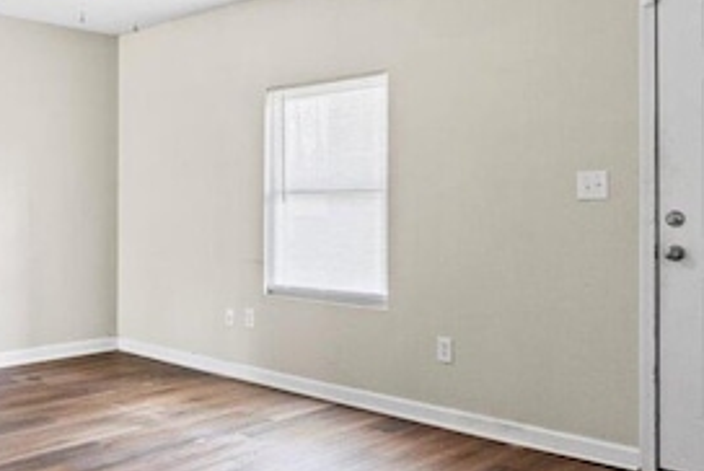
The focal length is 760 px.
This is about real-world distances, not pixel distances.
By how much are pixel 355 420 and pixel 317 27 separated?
91.4 inches

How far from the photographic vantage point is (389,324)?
446cm

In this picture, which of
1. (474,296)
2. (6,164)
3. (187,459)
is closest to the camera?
(187,459)

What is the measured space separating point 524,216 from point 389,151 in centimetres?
83

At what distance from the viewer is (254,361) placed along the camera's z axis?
16.6ft

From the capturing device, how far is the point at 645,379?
3677mm

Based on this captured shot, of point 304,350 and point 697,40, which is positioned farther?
point 304,350

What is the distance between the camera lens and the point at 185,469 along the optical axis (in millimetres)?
3310

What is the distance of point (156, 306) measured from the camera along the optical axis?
5645 millimetres

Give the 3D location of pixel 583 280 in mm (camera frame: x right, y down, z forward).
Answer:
(1000, 196, 3831)

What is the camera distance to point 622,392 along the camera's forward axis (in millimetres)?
3734

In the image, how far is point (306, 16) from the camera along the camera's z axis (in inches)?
186

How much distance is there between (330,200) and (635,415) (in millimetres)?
1970

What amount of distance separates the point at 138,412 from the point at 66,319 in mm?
1712

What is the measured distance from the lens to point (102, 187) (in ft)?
18.9

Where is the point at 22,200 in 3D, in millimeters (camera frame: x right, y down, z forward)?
(-2412, -252, 5177)

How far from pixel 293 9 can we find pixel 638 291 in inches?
99.5

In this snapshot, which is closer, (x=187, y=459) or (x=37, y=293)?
(x=187, y=459)

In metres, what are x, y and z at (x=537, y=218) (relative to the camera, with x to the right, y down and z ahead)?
(0.83, -0.09, 3.95)

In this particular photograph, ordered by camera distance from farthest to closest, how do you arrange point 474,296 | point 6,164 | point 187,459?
point 6,164, point 474,296, point 187,459

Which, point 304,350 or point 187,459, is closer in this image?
point 187,459

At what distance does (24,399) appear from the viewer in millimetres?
4236

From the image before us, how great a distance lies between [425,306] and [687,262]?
124 cm
